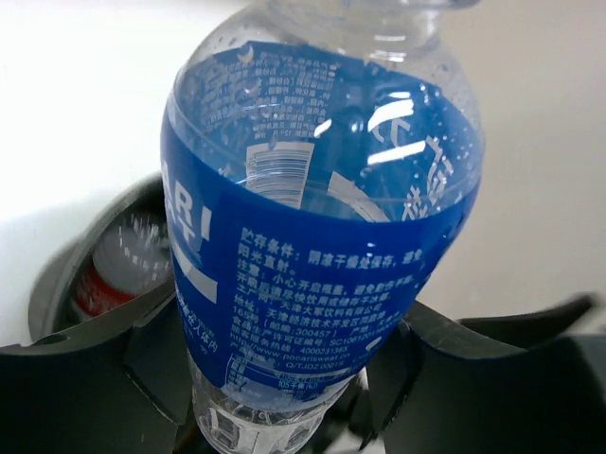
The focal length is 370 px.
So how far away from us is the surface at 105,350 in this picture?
Somewhere near 0.066 m.
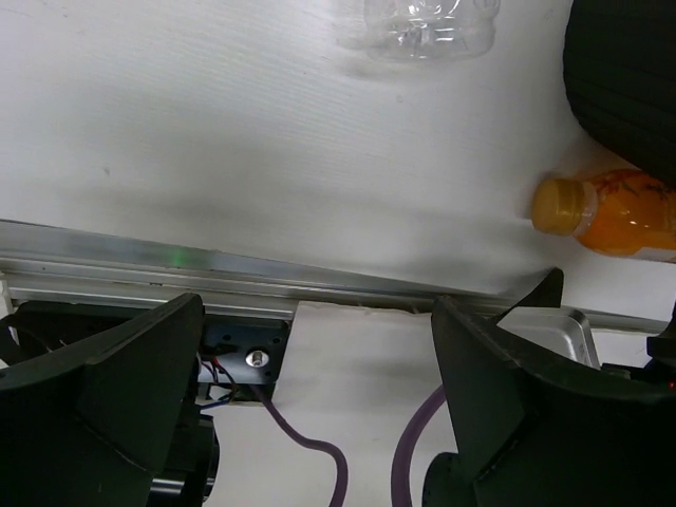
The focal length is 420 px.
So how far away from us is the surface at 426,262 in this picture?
Somewhere near 0.332 m.
